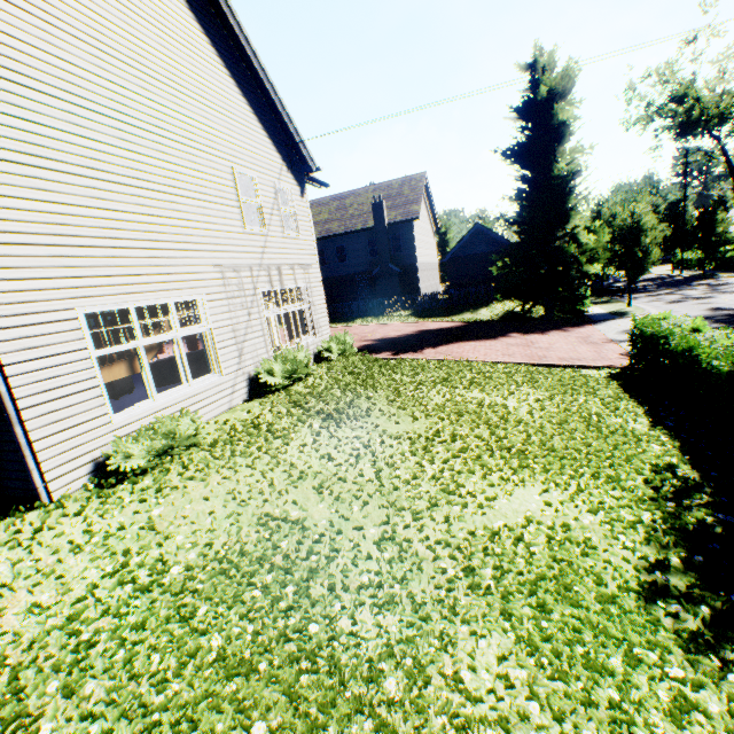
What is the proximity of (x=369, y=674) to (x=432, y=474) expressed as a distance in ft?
10.9

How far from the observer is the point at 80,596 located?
4035 millimetres

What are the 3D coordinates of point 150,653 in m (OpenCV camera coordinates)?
(-2.05, 2.71, 3.48)

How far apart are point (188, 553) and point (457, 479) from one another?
409cm

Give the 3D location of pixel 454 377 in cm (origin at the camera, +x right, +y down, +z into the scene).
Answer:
(280, 35, 1172)

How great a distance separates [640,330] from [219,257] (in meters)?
12.4

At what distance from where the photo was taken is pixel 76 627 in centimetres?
377

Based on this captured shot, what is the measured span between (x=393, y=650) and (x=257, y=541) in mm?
2239

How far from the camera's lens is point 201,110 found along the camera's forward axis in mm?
8883

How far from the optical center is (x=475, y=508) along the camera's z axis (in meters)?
5.44

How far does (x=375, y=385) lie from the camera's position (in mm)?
10594

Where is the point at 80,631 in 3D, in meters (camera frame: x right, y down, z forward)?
(-2.91, 2.69, 3.74)

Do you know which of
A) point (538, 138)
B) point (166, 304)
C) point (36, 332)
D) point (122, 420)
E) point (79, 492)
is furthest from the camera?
point (538, 138)

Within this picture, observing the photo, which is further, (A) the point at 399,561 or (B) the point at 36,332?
(B) the point at 36,332

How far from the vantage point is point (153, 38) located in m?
7.73

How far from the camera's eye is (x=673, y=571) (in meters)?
4.23

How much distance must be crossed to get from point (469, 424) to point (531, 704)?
5.55 metres

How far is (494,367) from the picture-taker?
12.7 m

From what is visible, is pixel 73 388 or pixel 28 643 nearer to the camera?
pixel 28 643

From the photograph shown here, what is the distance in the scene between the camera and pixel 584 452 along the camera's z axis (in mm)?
6836

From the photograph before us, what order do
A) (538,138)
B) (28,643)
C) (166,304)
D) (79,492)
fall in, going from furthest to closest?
(538,138), (166,304), (79,492), (28,643)

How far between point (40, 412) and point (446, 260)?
27952 millimetres

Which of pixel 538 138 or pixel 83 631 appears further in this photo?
pixel 538 138
